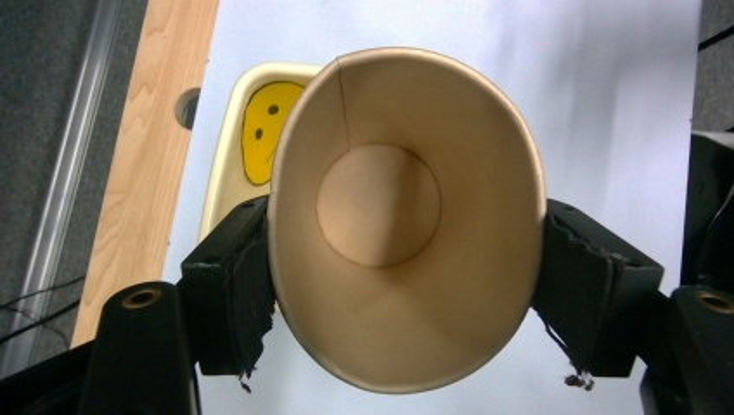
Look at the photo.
Question: camera to the spot at pixel (399,336) distance pls
(1) 0.142 m (2) 0.101 m
Answer: (2) 0.101 m

Question: What distance separates the spot at pixel (73,137) from the camera?
(1) 1.136 m (2) 2.019 m
Answer: (1) 1.136 m

Question: Check if the spot at pixel (535,229) is closer to camera than the spot at pixel (217,158).
(1) No (2) Yes
Answer: (2) Yes

